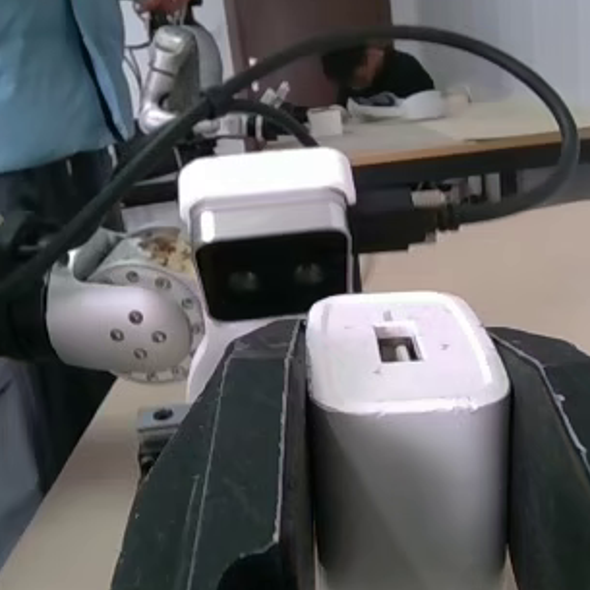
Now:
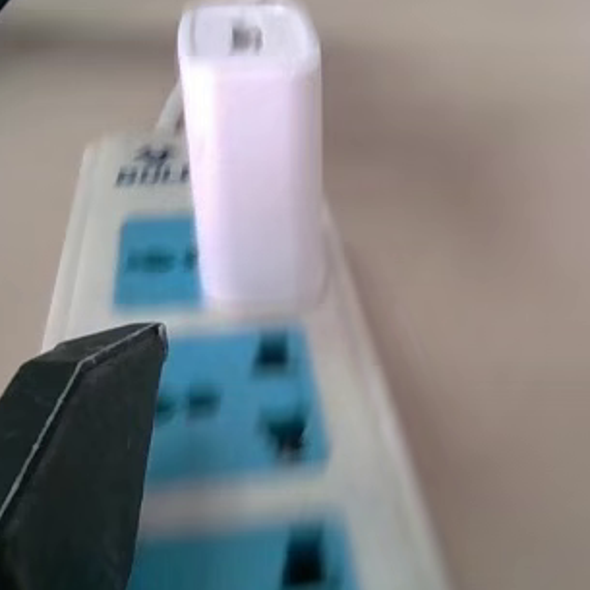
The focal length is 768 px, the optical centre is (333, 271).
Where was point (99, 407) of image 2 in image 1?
on the gripper
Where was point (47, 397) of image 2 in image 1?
on the gripper
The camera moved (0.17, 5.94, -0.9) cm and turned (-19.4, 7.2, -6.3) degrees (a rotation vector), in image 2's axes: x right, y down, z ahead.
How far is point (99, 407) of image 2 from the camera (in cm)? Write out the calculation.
Match in image 1: it moves with the camera, so can't triangulate
Depth by eye ≈ 7.7 cm
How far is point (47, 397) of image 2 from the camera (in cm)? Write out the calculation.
Match in image 1: it moves with the camera, so can't triangulate
Depth by eye ≈ 7.2 cm
